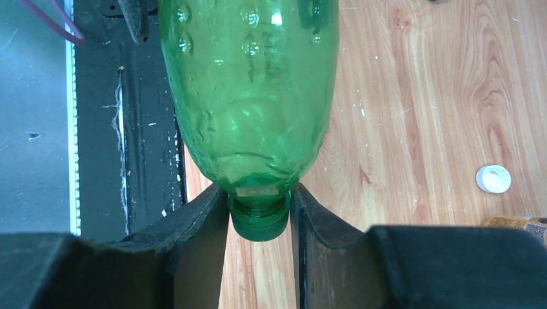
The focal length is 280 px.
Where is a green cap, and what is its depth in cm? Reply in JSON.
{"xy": [257, 228], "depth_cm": 12.6}
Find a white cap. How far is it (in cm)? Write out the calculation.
Position in the image: (493, 175)
Opposite edges: (493, 165), (493, 192)
Span in the image = 192 - 165 = 27 px
Actual span: about 3.0 cm
Distance from the camera = focal length * actual span / span in the image = 280 * 3.0 / 27 = 31.1 cm
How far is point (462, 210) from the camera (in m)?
0.307
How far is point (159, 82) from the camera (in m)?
0.330
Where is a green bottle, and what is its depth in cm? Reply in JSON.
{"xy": [249, 48], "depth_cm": 7.6}
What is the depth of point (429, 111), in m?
0.320
